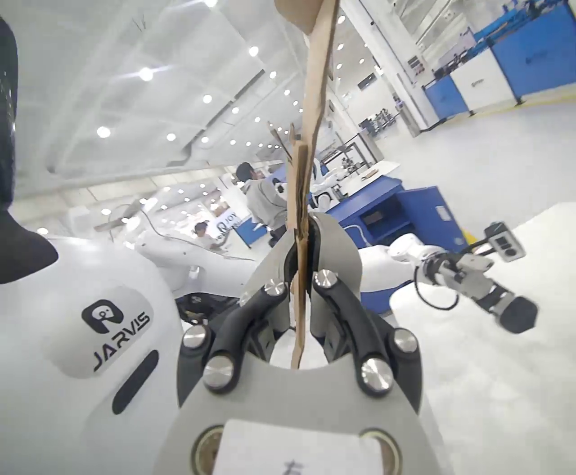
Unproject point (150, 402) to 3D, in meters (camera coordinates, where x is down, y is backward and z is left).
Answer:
(0.190, -0.208, 0.160)

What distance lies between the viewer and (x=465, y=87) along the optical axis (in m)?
3.821

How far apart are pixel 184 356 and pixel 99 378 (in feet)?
0.626

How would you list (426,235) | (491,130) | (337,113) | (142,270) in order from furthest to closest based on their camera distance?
1. (337,113)
2. (491,130)
3. (426,235)
4. (142,270)

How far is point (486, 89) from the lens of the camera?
355.1cm

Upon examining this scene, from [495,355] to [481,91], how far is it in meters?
4.994

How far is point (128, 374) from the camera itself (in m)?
0.189

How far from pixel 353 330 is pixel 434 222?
123.0cm

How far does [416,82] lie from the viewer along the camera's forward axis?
175.55 inches

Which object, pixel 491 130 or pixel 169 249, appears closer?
pixel 169 249

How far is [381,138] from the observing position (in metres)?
5.758

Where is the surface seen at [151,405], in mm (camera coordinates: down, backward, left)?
(193, -208, 159)

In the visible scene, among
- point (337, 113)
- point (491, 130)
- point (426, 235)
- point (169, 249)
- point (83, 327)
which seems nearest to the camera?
point (83, 327)

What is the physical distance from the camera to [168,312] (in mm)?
262

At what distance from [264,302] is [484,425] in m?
0.496

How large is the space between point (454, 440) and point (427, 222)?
0.978 m

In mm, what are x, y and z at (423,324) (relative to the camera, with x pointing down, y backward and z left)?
(256, -551, -320)

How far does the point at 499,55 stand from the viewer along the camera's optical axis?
3001 millimetres

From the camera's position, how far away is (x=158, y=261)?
0.414 m

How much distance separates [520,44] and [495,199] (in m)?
2.665

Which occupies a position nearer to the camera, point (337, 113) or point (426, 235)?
point (426, 235)

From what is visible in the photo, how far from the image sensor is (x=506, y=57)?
2.946 metres

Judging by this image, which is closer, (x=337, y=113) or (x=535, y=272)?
(x=535, y=272)
